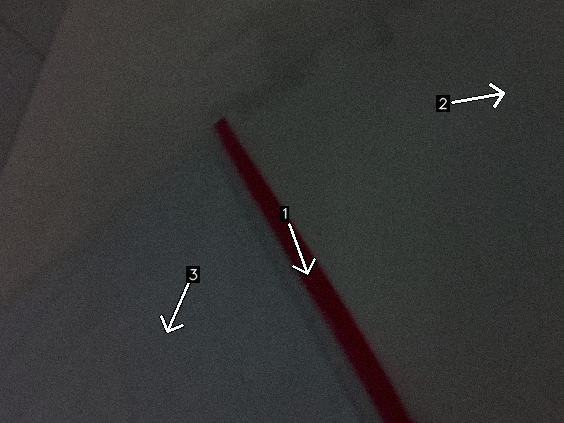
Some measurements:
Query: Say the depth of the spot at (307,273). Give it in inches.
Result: It's roughly 12.0 inches from the lens.
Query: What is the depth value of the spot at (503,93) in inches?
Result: Depth: 11.3 inches.
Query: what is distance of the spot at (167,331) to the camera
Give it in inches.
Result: Roughly 13.2 inches from the viewpoint.
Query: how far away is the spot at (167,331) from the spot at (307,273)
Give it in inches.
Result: 3.6 inches or so.
